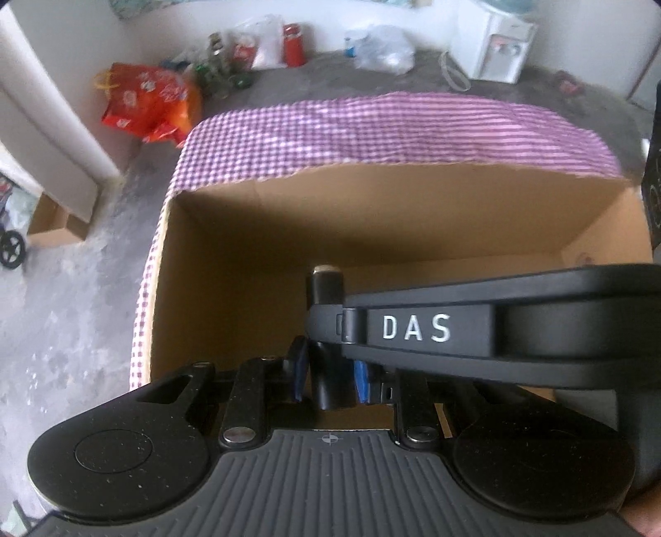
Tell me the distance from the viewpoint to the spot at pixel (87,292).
30.0 in

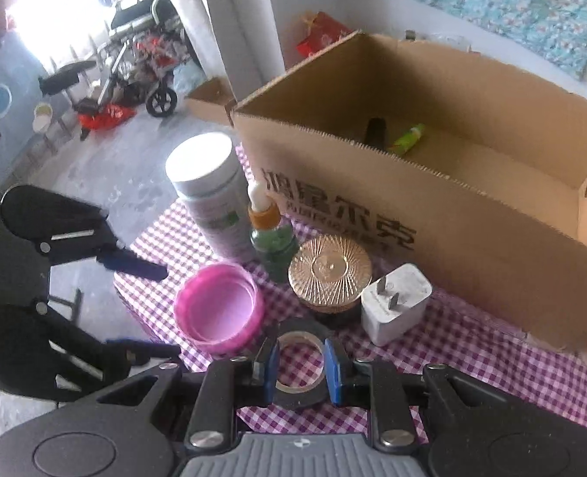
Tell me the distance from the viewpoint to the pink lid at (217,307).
10.0 in

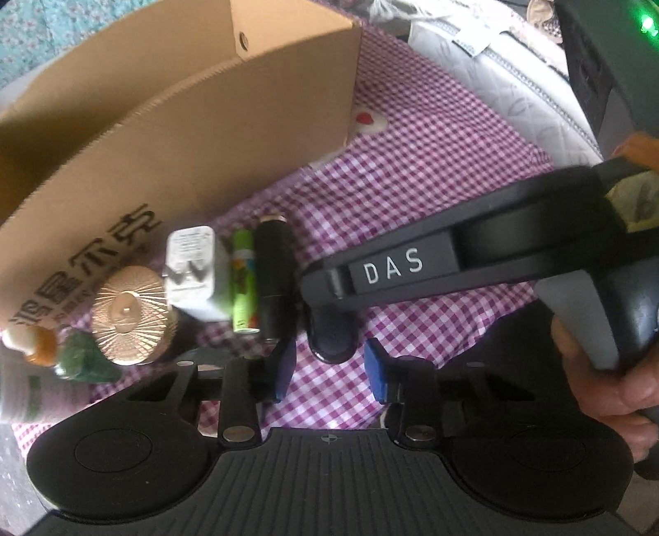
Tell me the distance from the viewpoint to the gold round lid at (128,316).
5.6 in

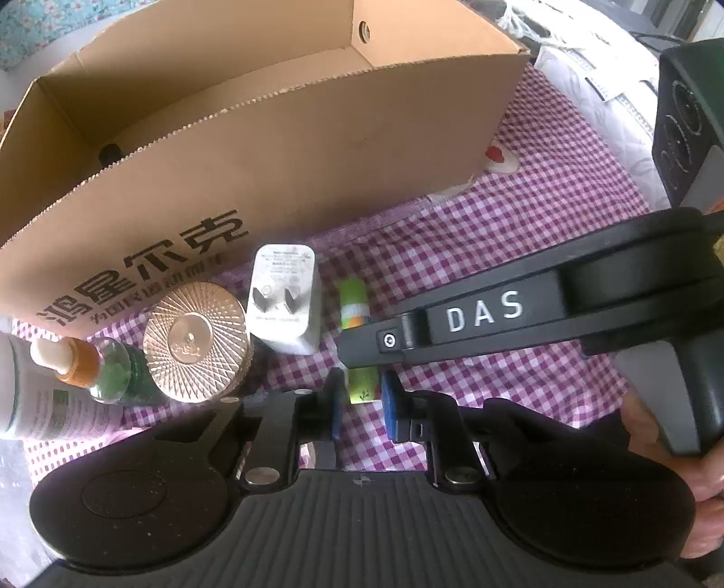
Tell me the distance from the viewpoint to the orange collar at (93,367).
4.6 in

